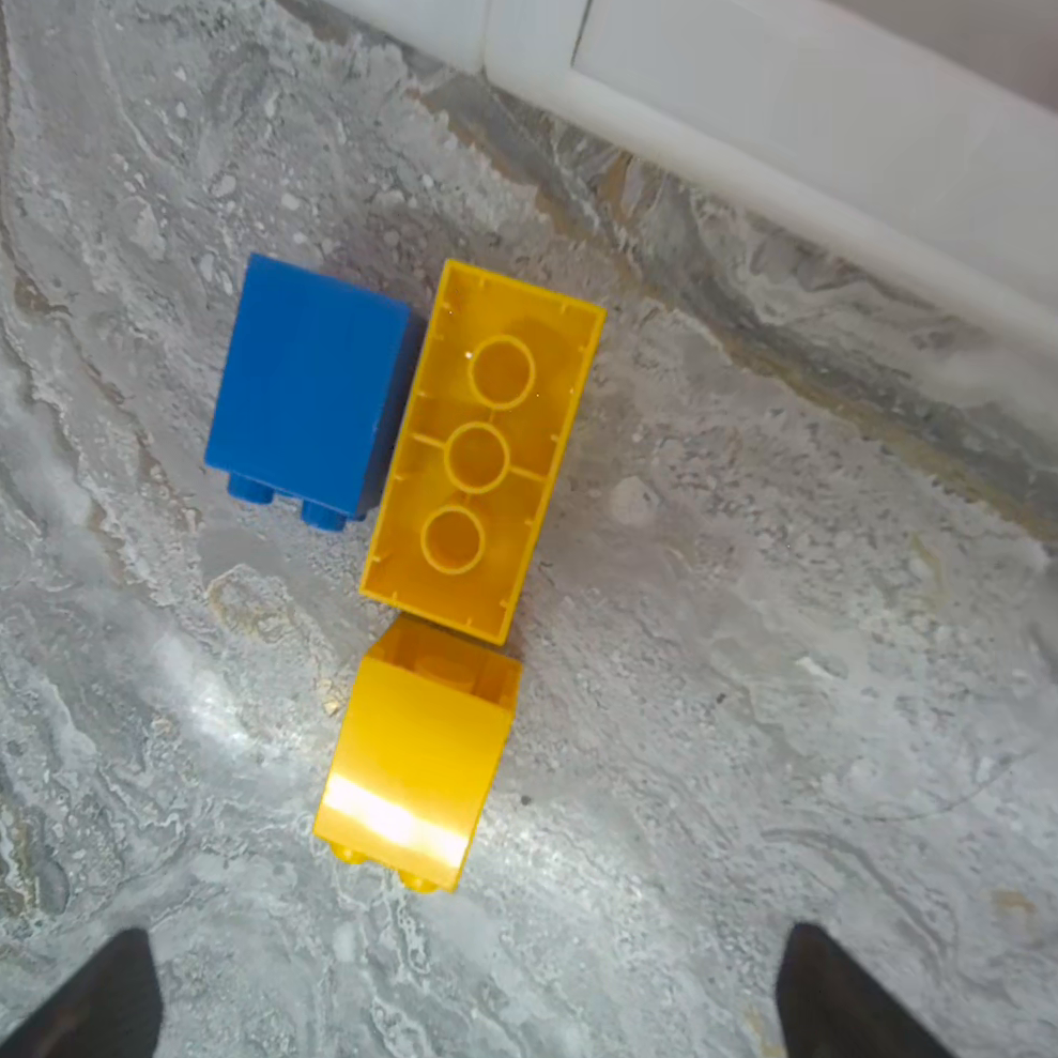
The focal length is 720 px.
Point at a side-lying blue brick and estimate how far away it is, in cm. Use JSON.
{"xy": [305, 387], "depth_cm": 13.6}
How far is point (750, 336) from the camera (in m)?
0.153
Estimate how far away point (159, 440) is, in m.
0.175
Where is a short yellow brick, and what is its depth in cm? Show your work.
Position in the image: (414, 755)
Edge pixels: (341, 728), (494, 781)
Size in the image = √((494 - 341)² + (781 - 728)²) = 162 px
Real size ≈ 3.2 cm
Depth = focal length · real size / size in the image = 720 · 3.2 / 162 = 14.2 cm
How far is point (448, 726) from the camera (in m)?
0.142
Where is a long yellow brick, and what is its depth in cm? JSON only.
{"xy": [478, 455], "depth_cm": 14.5}
